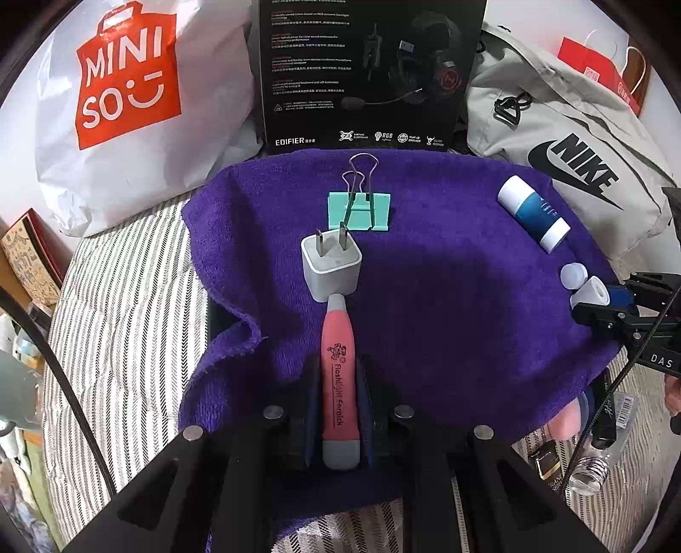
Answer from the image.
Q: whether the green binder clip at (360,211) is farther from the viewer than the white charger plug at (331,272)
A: yes
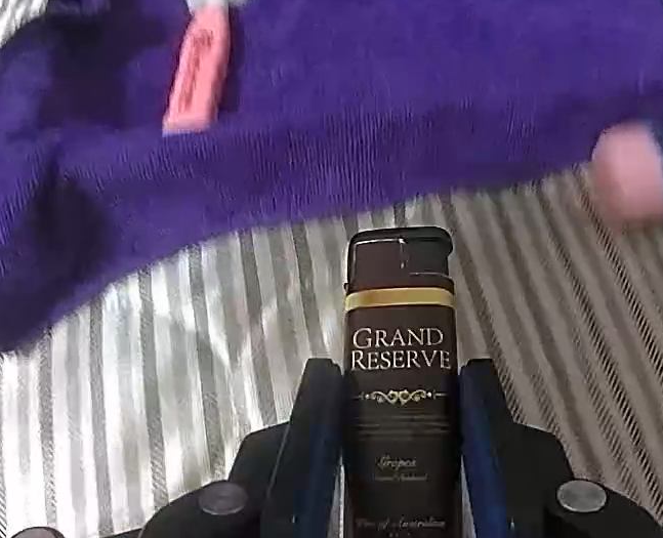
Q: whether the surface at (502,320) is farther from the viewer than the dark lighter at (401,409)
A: yes
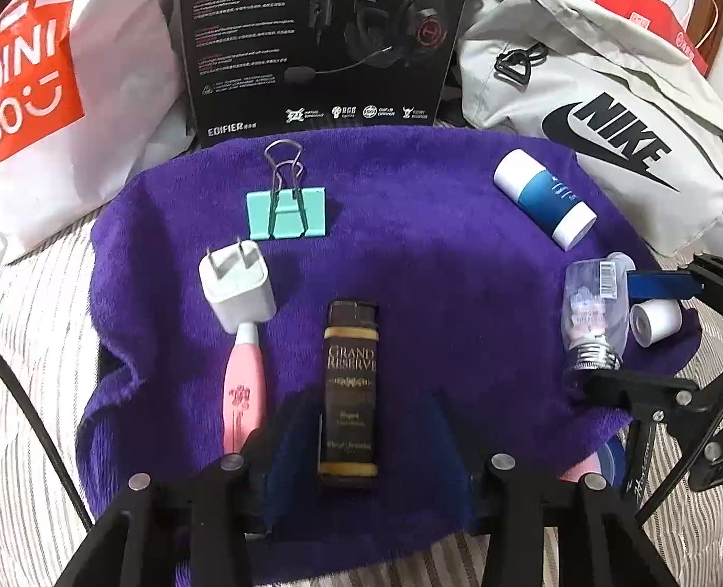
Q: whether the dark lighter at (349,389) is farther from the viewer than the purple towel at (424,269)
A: no
